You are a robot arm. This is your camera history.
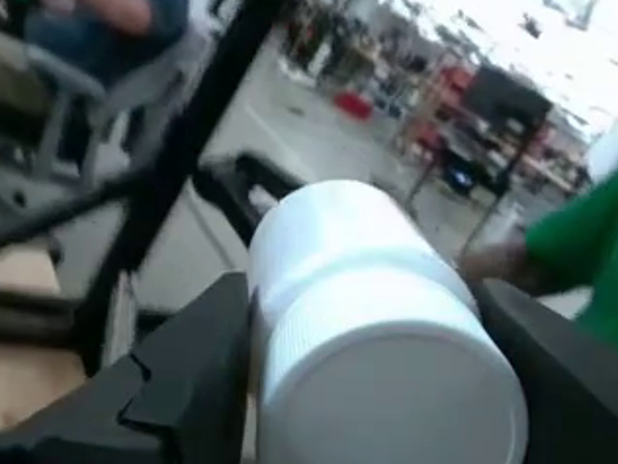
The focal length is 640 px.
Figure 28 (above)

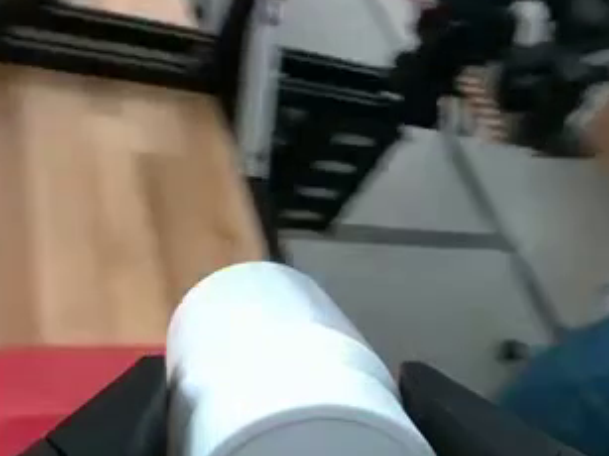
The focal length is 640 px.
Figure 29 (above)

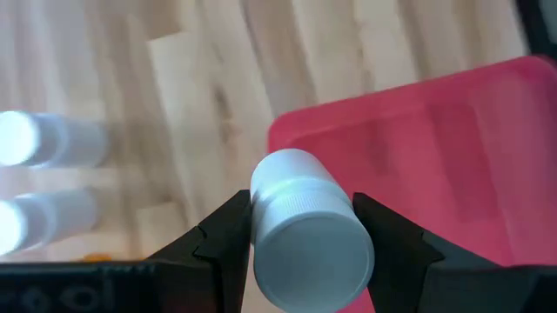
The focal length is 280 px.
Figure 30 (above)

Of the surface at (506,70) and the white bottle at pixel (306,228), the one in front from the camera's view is the white bottle at pixel (306,228).
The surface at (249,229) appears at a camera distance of 9.2 centimetres.
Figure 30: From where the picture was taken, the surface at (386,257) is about 7.7 centimetres away.
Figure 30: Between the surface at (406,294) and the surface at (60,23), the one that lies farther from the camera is the surface at (60,23).
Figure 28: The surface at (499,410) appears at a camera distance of 8.1 centimetres.
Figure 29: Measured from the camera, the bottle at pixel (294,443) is 7.5 centimetres away.
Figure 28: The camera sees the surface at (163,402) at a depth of 6.5 centimetres.
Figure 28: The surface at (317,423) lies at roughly 7.9 centimetres from the camera.
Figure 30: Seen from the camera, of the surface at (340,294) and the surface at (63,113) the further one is the surface at (63,113).
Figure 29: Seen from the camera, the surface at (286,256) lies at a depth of 54.8 centimetres.
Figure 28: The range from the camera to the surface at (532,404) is 8.4 centimetres.
